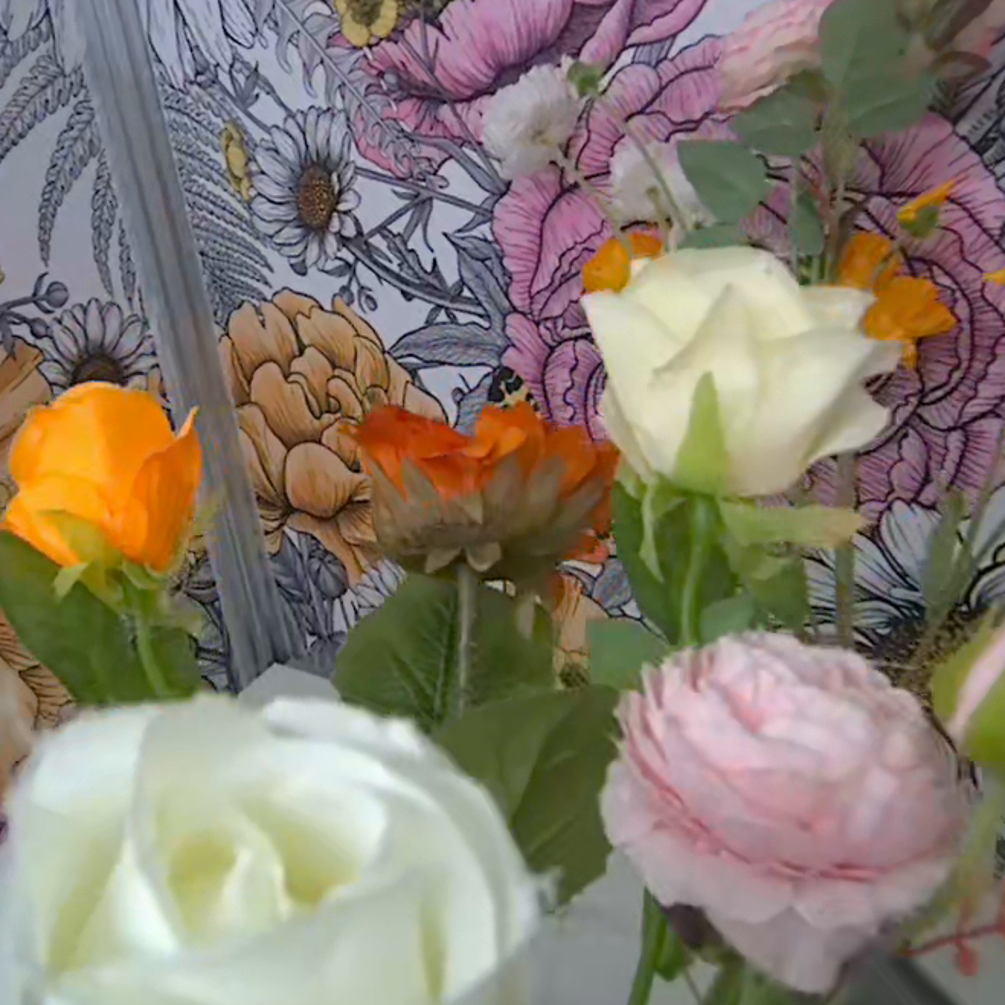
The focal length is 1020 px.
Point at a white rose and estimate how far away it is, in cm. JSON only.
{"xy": [712, 316], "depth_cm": 25.2}
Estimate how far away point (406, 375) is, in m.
0.815
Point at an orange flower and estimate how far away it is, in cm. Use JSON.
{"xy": [102, 462], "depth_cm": 30.6}
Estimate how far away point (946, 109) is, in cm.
53.2
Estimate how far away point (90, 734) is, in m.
0.083
